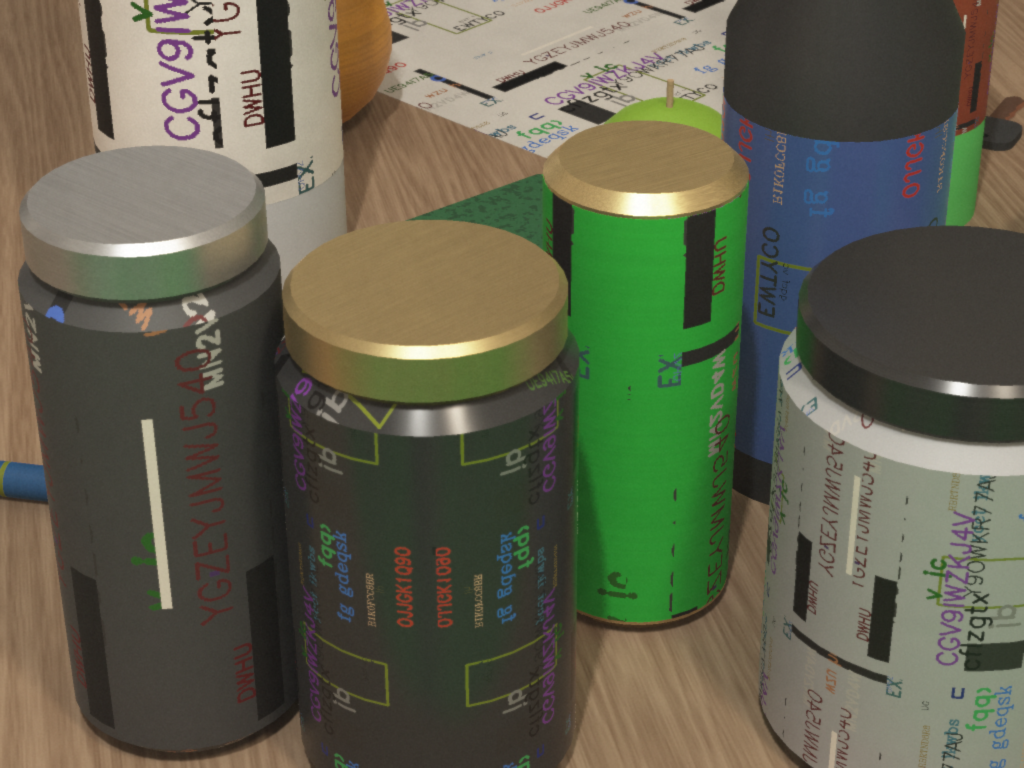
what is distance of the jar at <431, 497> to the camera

Approx. 19.1 inches.

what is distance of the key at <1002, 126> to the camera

Approx. 35.0 inches.

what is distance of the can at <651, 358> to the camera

Approx. 22.0 inches.

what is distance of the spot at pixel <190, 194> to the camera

Approx. 20.0 inches.

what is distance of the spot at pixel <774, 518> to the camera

Approx. 21.2 inches.

